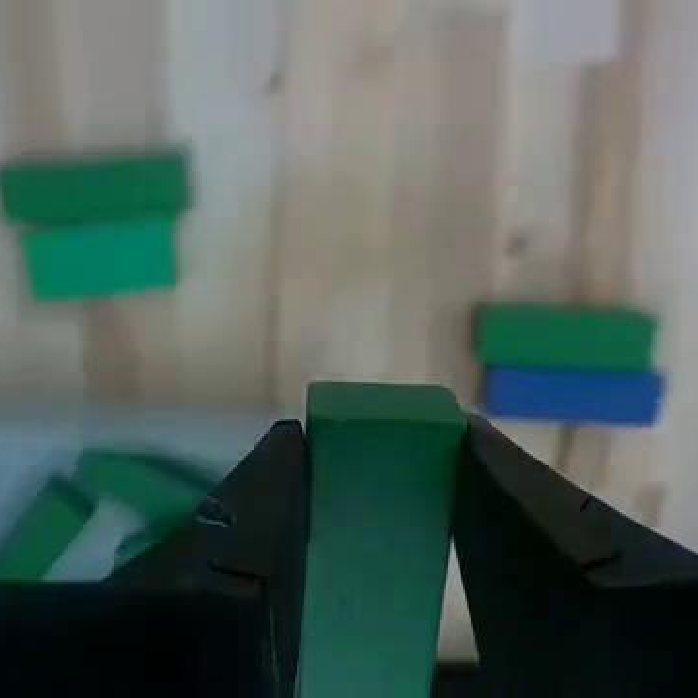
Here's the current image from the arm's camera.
right or left: where does the blue block located at (532, 394) have to go to get to the short green rectangular block located at (95, 260)? left
in the photo, does the short green rectangular block located at (95, 260) have to go down or up to get to the blue block located at (532, 394)? down
Does the short green rectangular block located at (95, 260) have a width larger than 40 mm? Write 1 for yes and 0 for no. 0
Is the blue block located at (532, 394) wider than a width of 10 mm? Write 1 for yes and 0 for no. 1
